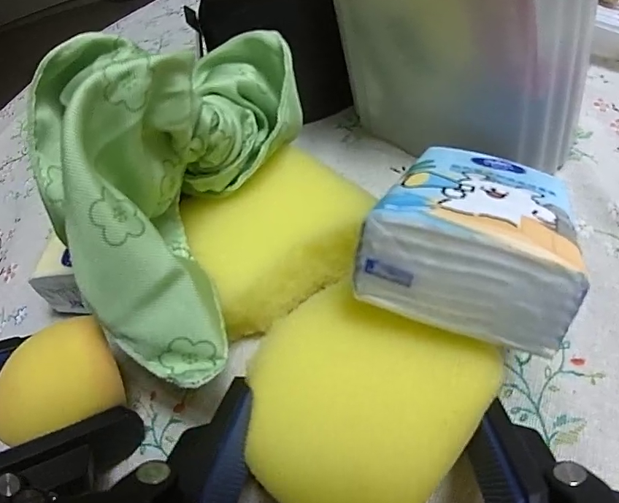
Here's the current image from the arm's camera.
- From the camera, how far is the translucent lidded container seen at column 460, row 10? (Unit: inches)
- 4.9 in.
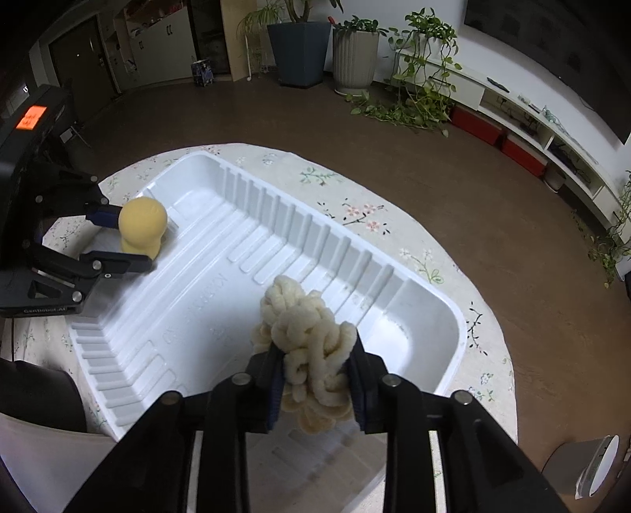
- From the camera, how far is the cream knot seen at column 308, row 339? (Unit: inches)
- 3.9 in.
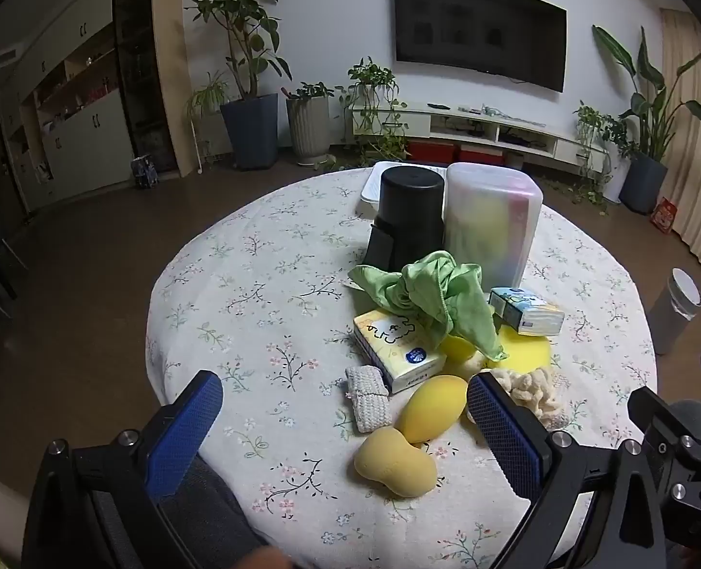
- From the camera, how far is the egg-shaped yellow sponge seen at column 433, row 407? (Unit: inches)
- 7.5 in.
